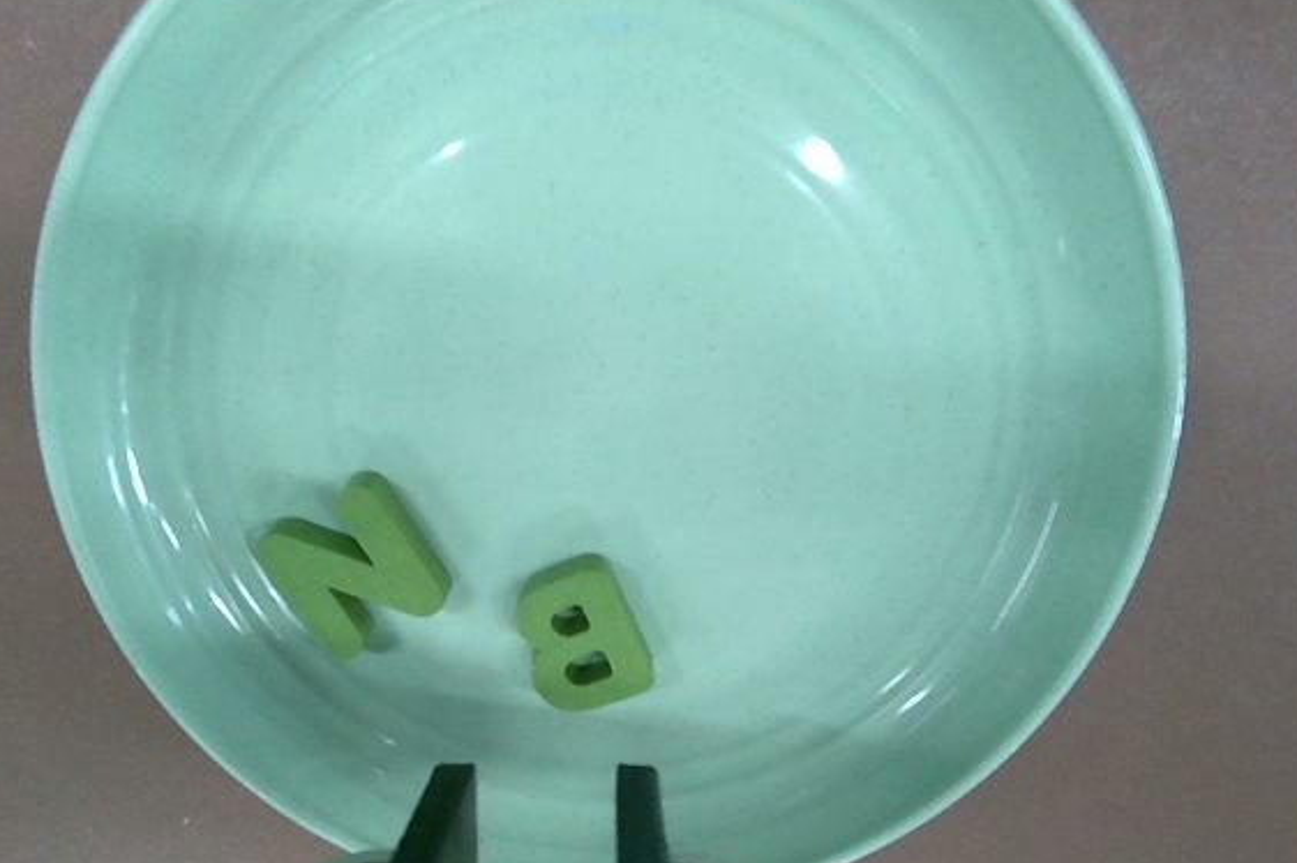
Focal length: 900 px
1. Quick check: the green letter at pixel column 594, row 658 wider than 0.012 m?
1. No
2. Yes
2
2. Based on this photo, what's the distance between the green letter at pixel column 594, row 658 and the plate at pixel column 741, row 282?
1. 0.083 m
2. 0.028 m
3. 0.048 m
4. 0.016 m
1
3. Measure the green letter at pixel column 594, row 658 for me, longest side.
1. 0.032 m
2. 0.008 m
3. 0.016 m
1
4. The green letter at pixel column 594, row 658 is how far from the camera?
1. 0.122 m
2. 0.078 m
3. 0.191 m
3
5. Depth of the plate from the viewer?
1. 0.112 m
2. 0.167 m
2
